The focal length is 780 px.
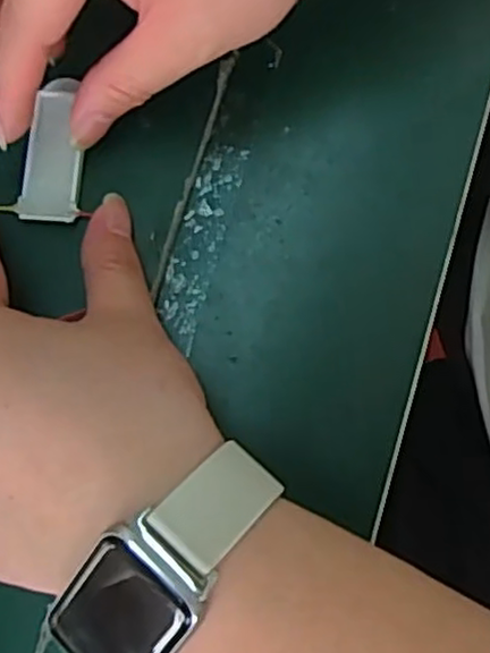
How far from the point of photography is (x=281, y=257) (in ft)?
0.940

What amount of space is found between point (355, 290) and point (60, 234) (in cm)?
11.1

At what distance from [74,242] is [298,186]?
3.41 inches

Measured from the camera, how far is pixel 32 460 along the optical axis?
0.209 metres

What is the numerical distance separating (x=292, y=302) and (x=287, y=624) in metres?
0.124

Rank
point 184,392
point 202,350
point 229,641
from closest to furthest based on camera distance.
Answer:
point 229,641
point 184,392
point 202,350

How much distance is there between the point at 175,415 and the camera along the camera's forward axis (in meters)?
0.213

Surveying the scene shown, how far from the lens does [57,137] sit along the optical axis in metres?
0.289

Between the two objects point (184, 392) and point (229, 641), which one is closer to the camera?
point (229, 641)

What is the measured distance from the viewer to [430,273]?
284 millimetres

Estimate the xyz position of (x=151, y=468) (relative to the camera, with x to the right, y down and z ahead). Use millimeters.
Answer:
(-24, 36, 201)

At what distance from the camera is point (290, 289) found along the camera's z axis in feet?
0.934

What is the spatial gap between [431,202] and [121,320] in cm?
12.6

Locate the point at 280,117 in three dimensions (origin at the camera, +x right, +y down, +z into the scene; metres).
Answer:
(0.014, -0.080, 0.295)

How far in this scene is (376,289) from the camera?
11.19 inches

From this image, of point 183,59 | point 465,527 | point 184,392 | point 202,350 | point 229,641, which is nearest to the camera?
point 229,641

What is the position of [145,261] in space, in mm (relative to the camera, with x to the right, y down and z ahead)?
(-37, -24, 289)

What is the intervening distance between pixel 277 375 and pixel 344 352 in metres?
0.026

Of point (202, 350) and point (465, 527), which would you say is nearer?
point (202, 350)

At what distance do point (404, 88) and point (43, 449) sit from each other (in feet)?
0.627

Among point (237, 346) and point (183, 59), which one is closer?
point (183, 59)

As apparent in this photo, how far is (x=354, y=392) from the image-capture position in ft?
0.913

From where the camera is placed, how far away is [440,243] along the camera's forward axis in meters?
0.286
